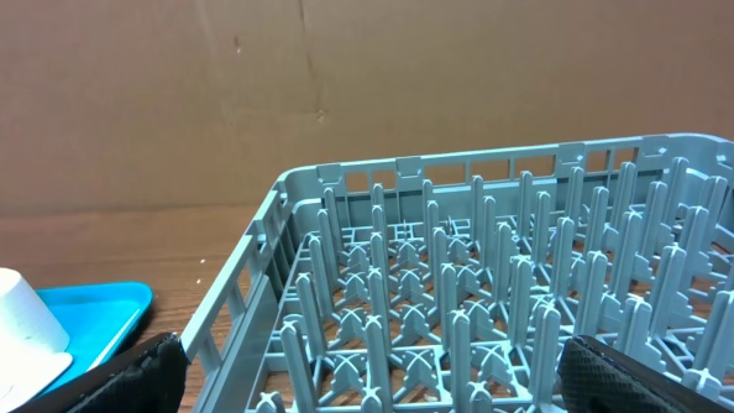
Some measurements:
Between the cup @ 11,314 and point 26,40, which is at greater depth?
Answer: point 26,40
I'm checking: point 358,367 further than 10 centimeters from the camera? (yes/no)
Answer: yes
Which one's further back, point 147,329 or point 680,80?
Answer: point 680,80
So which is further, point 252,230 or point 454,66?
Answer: point 454,66
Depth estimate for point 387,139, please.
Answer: ~59.6 centimeters
